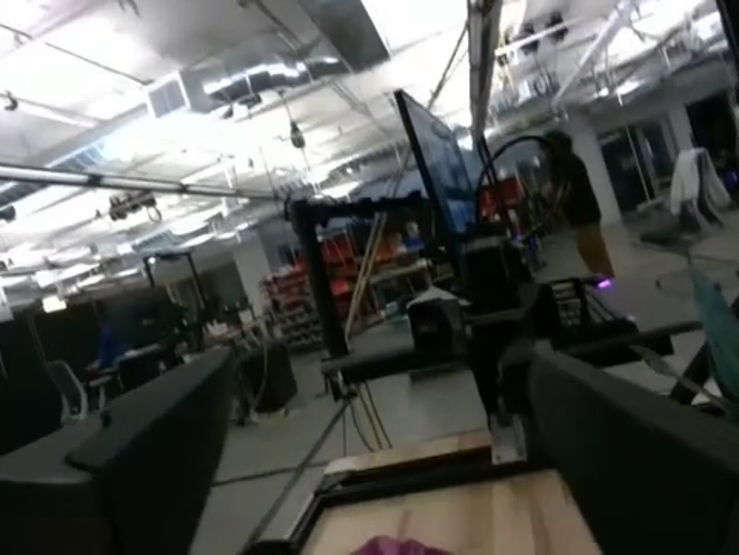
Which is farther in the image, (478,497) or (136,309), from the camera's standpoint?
(136,309)

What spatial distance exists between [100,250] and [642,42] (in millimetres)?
5320

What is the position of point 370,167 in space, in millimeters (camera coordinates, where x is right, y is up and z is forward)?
(-1, 1072, 4888)

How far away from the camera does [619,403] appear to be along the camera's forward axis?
80 mm

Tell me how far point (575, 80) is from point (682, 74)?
0.87 m

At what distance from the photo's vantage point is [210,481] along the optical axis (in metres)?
0.09

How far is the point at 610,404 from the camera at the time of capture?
0.270ft

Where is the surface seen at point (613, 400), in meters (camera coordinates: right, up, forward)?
(0.039, -0.020, 0.082)

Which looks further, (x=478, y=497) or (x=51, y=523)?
(x=478, y=497)

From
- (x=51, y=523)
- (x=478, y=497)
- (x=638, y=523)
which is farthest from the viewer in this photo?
(x=478, y=497)

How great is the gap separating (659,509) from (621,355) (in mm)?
983

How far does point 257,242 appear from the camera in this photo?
5003mm

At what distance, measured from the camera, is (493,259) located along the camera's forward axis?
0.54 metres

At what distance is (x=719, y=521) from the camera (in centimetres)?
6.3

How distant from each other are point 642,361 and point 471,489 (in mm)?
452

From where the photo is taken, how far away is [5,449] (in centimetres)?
353.7

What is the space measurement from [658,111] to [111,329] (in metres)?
5.16

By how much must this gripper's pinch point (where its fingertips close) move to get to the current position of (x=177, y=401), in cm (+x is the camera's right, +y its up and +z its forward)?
(-3.4, 0.0, -3.3)

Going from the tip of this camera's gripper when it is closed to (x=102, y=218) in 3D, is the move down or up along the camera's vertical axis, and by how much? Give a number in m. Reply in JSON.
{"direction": "up", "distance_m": 0.604}

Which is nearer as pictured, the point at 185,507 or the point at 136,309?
the point at 185,507

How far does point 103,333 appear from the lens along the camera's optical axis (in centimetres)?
410.3

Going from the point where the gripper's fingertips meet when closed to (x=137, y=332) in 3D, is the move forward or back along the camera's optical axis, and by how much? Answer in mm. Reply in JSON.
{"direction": "forward", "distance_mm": 4119}

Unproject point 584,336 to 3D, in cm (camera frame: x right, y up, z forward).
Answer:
(42.3, -11.8, 100.9)

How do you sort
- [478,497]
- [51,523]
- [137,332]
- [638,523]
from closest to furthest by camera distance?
[51,523] < [638,523] < [478,497] < [137,332]

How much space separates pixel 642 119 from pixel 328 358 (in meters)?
4.53

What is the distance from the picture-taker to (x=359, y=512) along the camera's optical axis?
74.6 cm

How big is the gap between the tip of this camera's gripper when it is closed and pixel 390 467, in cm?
78.8
